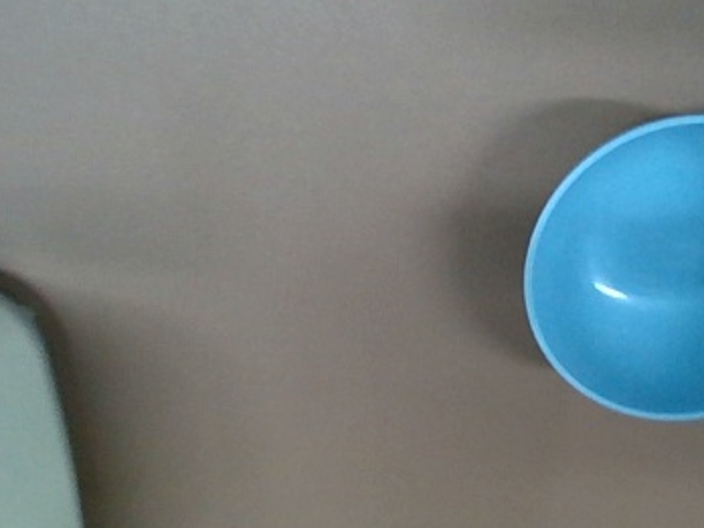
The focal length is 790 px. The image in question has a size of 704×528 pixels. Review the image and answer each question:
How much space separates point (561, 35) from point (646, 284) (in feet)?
0.396

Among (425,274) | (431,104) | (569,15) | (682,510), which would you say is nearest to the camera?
(569,15)

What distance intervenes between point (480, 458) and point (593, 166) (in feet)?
0.579

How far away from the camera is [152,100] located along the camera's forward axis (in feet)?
1.232

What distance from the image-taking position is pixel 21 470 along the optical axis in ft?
1.288

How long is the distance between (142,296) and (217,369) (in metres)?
0.053

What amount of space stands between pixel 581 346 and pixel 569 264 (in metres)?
0.038

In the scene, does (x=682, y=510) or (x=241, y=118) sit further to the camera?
(x=682, y=510)

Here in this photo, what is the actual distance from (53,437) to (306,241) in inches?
6.60

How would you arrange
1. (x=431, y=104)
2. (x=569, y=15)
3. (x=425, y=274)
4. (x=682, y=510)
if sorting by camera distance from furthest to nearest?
(x=682, y=510) → (x=425, y=274) → (x=431, y=104) → (x=569, y=15)

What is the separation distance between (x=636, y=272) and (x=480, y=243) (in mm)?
75

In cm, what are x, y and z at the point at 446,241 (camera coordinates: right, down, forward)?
(4.6, -1.1, 37.8)

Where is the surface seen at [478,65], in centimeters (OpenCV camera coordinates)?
(5.6, -8.7, 34.5)

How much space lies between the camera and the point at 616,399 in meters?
0.335

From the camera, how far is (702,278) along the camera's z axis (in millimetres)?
350

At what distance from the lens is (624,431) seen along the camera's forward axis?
0.399m

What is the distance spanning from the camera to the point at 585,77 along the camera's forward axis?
0.338 metres

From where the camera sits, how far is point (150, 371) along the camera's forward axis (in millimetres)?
432

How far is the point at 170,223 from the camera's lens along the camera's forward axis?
0.397 m

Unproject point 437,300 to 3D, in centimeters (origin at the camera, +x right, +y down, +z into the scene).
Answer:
(4.3, 1.8, 38.9)

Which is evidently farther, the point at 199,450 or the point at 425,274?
the point at 199,450

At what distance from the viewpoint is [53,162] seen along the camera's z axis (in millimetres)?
396

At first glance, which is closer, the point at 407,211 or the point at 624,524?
the point at 407,211
